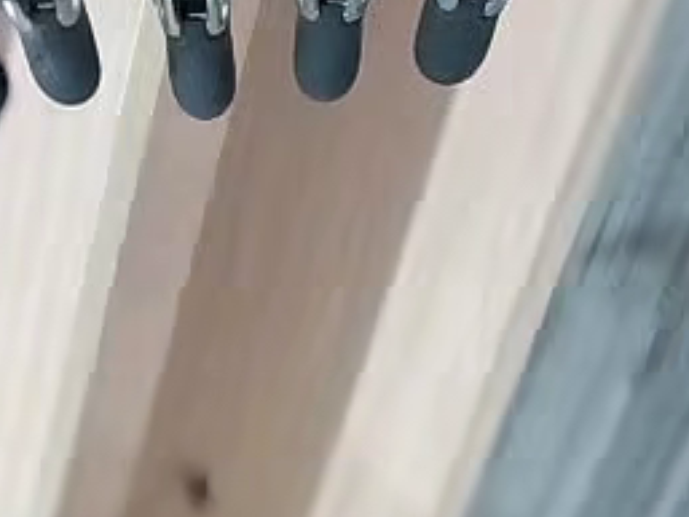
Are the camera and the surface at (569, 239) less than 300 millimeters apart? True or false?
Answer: False.
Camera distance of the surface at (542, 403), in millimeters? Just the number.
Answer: 719
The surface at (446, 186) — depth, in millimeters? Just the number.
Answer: 699
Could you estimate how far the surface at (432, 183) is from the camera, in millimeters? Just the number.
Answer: 704
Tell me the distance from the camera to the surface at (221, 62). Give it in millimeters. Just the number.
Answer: 174
